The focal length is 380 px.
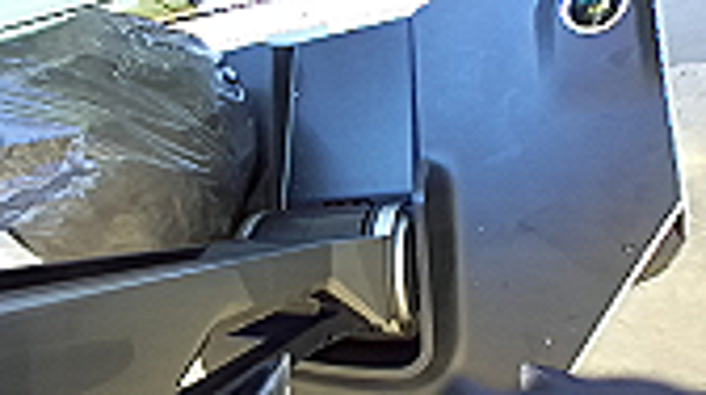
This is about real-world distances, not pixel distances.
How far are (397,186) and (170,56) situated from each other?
27.4 centimetres

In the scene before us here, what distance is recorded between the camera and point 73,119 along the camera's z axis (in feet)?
0.931

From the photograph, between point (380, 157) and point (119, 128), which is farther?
point (380, 157)

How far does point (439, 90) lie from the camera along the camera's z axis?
0.419 m

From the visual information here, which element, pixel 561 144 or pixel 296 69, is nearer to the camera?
pixel 561 144

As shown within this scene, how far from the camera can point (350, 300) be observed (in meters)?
0.282

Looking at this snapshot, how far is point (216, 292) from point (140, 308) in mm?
34

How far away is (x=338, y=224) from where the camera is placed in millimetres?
347

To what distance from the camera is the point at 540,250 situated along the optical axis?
36.2 centimetres

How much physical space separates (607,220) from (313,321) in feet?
0.920

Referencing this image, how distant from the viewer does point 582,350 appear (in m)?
0.339

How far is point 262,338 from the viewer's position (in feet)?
0.814

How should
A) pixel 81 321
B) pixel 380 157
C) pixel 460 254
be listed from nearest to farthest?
pixel 81 321 → pixel 460 254 → pixel 380 157

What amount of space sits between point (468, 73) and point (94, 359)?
0.401 meters

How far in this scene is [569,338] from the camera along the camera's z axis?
0.344m

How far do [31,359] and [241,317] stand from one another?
0.079 metres

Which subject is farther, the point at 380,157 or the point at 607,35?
the point at 380,157

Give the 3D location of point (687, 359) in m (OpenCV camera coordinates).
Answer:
(0.483, 0.235, 0.545)

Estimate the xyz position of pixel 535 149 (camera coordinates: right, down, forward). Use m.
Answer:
(0.182, -0.048, 0.375)

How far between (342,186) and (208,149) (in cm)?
18.3

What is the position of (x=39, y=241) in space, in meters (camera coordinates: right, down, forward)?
(-0.232, 0.033, 0.281)

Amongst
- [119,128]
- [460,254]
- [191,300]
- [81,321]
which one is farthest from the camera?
[460,254]

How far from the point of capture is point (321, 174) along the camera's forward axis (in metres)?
0.507
